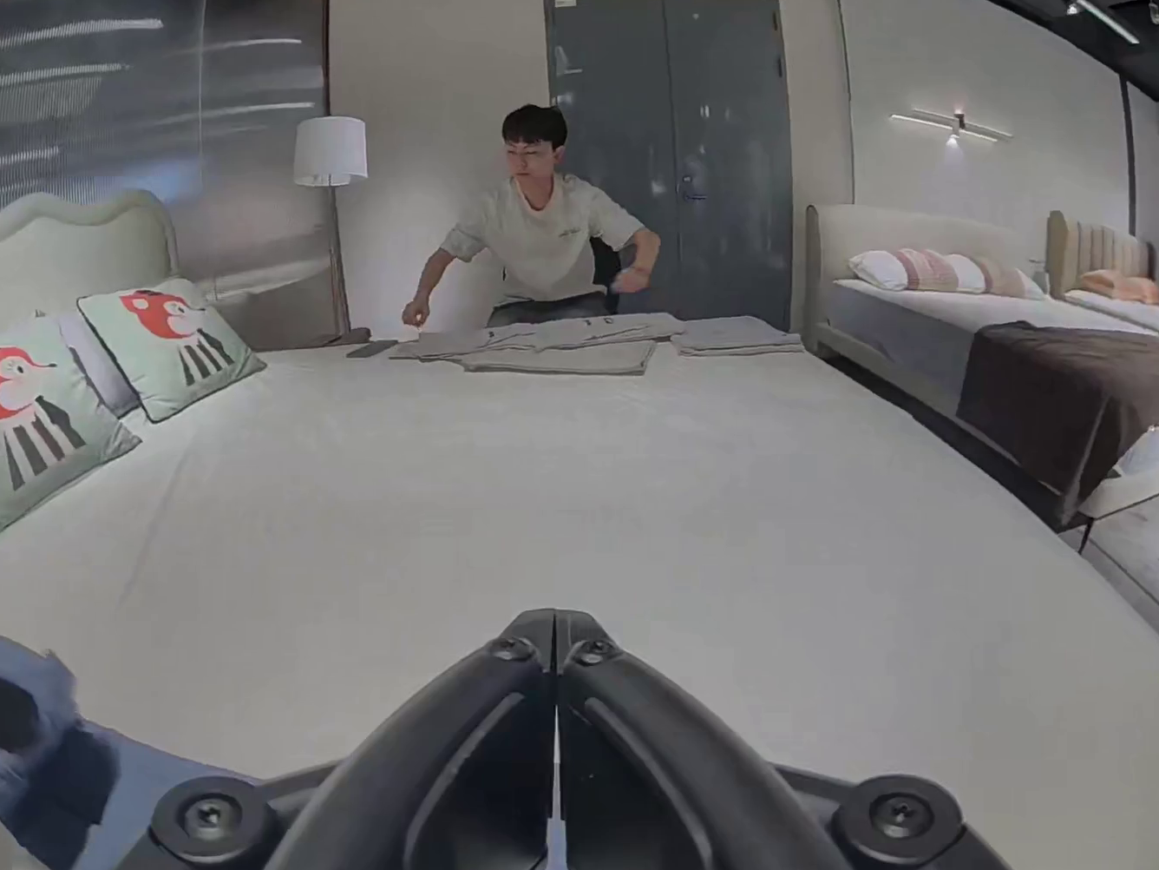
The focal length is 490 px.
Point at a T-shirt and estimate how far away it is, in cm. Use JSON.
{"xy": [541, 247], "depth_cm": 161.1}
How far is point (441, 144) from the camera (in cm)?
262.5
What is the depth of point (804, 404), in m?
0.75
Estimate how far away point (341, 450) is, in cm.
67.9
